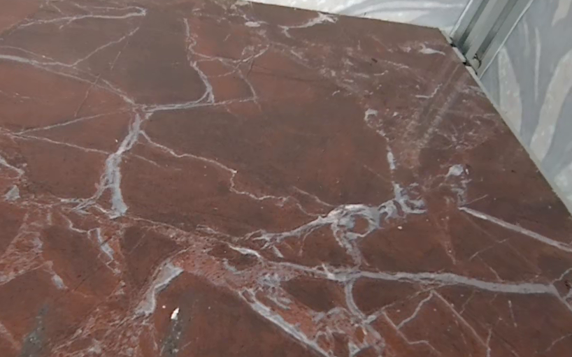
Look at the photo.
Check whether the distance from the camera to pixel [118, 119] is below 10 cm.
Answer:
no
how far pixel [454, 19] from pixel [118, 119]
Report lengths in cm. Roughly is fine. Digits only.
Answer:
37
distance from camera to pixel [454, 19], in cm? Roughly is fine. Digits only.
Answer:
51
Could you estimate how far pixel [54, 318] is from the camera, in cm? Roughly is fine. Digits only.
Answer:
17
